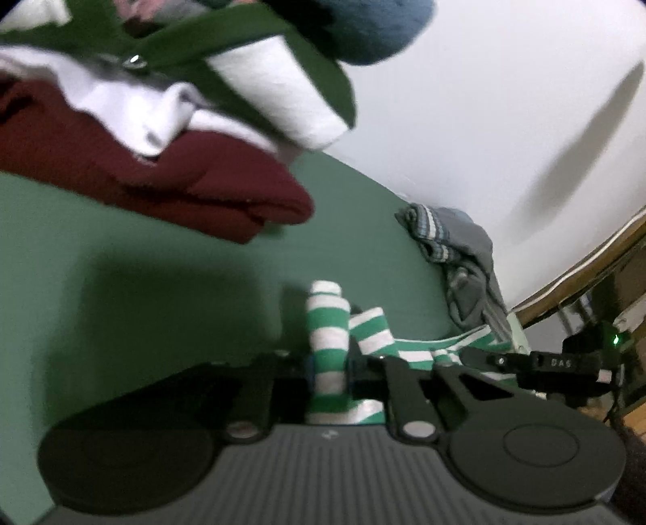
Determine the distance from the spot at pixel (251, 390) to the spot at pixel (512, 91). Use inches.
~20 inches.
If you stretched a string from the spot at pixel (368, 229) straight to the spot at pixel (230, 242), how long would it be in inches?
~7 inches.
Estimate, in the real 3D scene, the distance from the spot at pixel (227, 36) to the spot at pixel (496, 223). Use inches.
~27 inches.
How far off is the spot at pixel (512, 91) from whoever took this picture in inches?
~13 inches.
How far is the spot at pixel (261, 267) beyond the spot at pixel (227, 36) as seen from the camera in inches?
~4 inches.
